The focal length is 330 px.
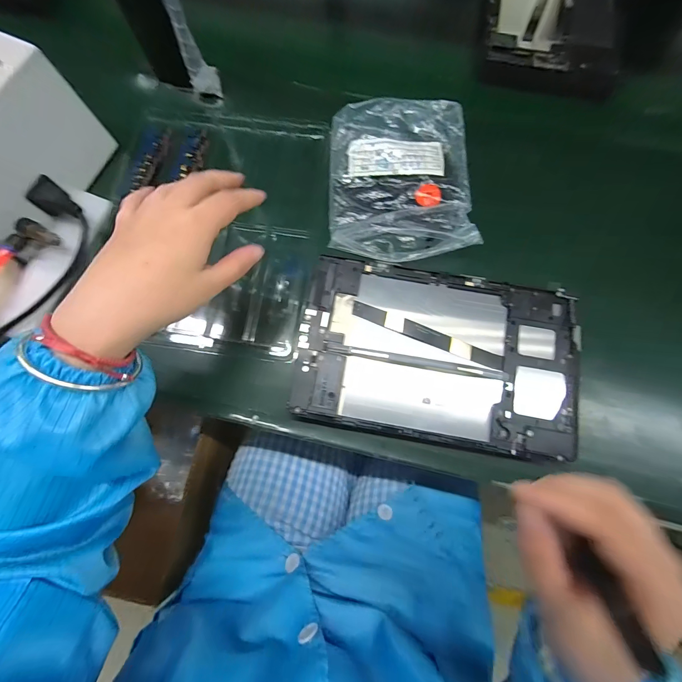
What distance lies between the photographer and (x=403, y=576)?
1.257ft

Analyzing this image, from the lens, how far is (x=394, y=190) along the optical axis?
338 mm

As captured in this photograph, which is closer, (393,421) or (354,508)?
(393,421)

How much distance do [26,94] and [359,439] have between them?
405 mm

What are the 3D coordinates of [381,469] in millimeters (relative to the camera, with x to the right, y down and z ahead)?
(59, 188, 476)

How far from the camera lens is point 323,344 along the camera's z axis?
0.287m

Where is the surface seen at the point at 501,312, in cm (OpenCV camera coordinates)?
(14.5, -2.5, 29.4)

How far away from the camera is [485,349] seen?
29.0 centimetres

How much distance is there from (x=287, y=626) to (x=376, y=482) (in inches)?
8.06

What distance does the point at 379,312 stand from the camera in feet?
0.970

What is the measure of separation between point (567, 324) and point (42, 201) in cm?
50.4

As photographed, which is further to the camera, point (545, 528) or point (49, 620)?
point (49, 620)

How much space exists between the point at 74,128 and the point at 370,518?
0.534m

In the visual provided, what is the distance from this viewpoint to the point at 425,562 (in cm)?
39.1

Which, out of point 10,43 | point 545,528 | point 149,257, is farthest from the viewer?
point 10,43

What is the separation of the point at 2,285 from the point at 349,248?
34.0cm

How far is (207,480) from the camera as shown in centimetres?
50.5

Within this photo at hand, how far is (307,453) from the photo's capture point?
1.542 feet

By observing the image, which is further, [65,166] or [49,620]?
[65,166]

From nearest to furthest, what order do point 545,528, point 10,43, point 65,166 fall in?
point 545,528 → point 10,43 → point 65,166

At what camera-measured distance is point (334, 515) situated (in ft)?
1.483

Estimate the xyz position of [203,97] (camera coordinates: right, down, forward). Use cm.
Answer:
(-15.7, -27.8, 37.2)

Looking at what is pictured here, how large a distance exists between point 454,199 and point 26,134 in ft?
1.293
